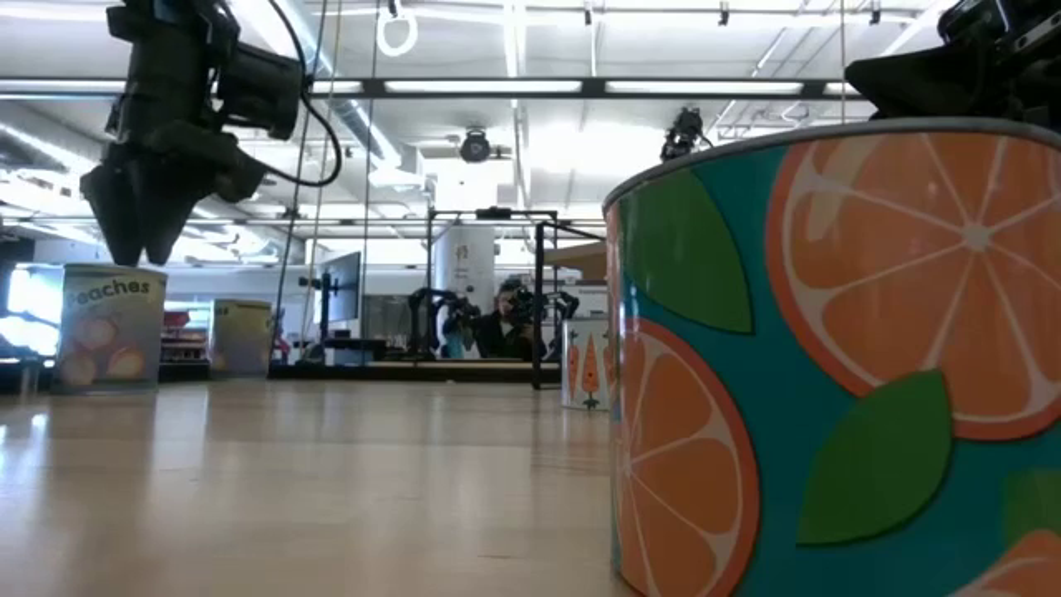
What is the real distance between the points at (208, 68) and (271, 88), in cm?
5.4
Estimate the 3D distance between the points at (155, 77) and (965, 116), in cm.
63.5
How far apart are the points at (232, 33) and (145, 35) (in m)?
0.067
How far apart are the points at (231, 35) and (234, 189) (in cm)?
13.5
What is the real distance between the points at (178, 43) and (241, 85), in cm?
5.4
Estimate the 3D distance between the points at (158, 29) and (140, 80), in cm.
4.9
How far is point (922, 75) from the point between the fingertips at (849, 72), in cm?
4.5
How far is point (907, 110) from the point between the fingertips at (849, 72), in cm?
5.2
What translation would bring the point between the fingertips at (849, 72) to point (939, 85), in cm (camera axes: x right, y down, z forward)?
4.8, 1.8, -2.1
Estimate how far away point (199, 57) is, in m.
0.472
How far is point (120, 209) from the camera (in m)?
0.468
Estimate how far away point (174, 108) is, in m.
0.450
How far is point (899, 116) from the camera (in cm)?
39.3
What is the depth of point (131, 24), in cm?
45.2
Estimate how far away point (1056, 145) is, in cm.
39.0
